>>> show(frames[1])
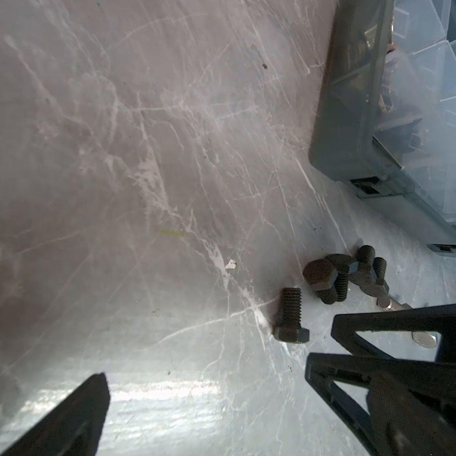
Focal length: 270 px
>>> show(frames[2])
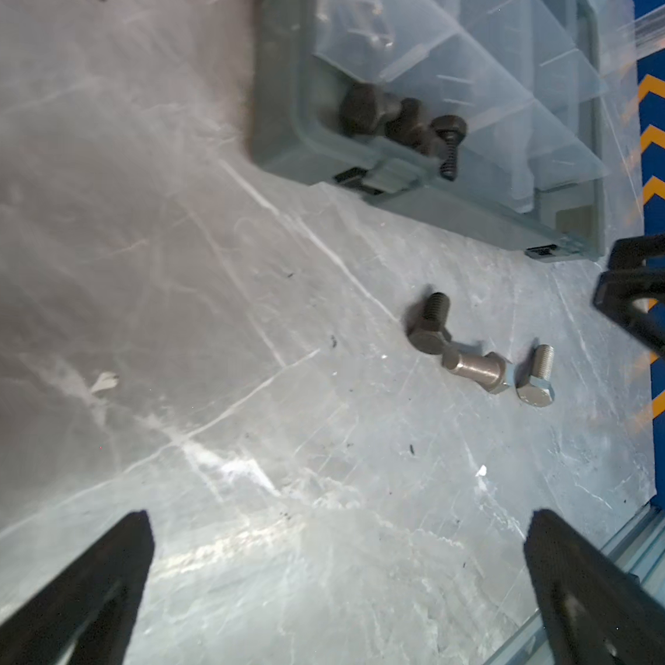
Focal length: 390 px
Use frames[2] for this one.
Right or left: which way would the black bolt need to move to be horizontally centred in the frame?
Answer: left
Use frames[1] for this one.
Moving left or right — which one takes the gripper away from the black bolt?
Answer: left
